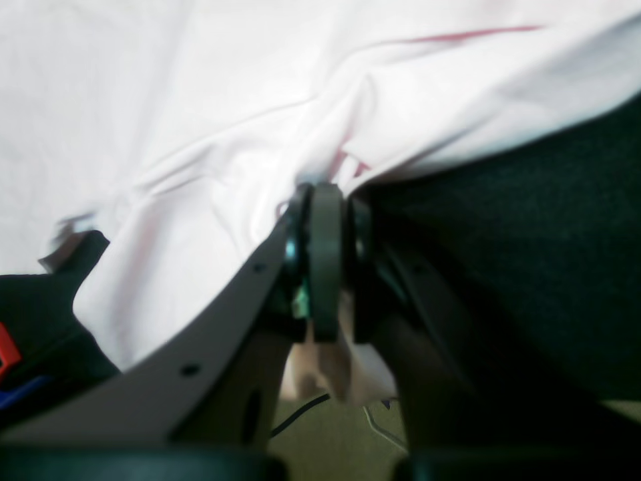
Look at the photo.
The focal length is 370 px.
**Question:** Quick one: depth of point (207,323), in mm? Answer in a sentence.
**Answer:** The distance between the lens and point (207,323) is 69 millimetres.

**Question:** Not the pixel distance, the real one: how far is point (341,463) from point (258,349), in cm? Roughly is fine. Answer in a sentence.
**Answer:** The segment joining point (341,463) and point (258,349) has a length of 124 centimetres.

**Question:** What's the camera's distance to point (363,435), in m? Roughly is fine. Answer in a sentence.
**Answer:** The z-distance from the camera to point (363,435) is 1.07 metres.

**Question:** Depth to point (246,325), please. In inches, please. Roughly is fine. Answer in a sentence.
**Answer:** Point (246,325) has a depth from the camera of 3 inches.

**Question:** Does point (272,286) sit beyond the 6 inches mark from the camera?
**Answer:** No.

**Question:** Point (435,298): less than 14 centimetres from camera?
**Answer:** Yes.

